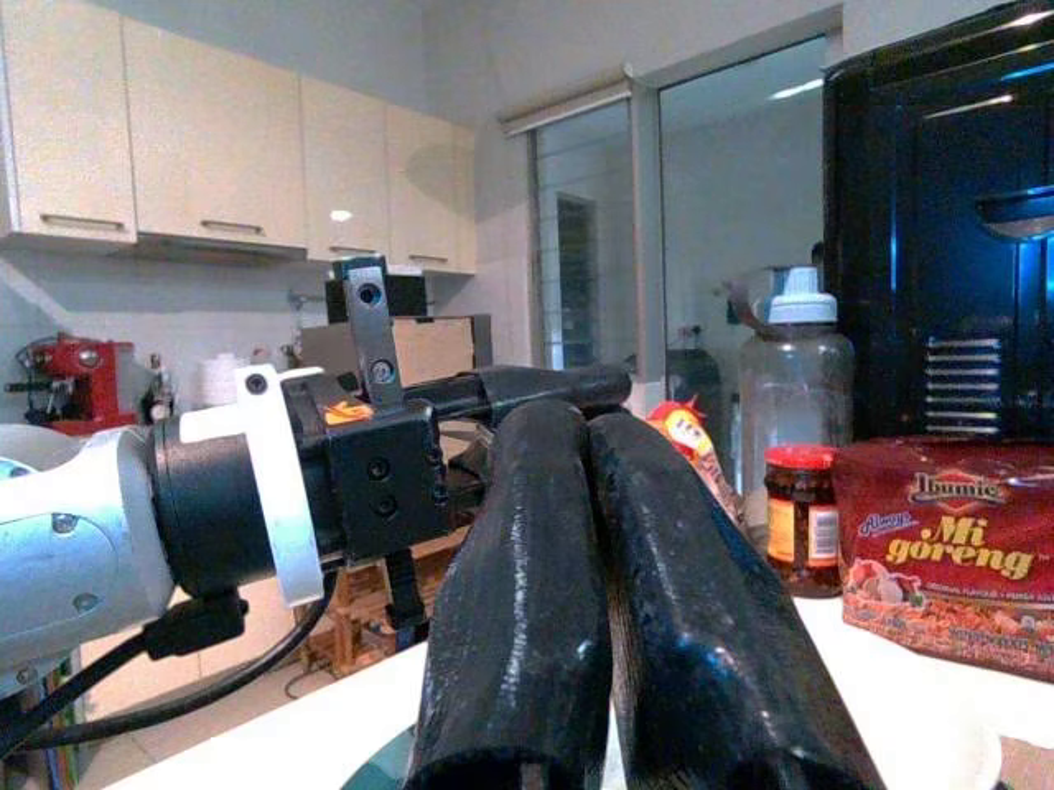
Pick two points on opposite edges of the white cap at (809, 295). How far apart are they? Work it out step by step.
True span: about 4.2 cm
Edge pixels: (778, 295), (830, 295)
Span in the image = 830 - 778 = 52 px
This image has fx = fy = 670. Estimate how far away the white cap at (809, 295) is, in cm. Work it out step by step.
Distance = focal length * true span / span in the image = 670 * 4.2 / 52 = 54.1 cm
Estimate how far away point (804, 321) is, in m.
0.544
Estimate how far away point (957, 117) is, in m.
0.538
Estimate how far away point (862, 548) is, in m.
0.409
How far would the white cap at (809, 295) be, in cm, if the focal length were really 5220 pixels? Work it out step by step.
Distance = focal length * true span / span in the image = 5220 * 4.2 / 52 = 421.6 cm
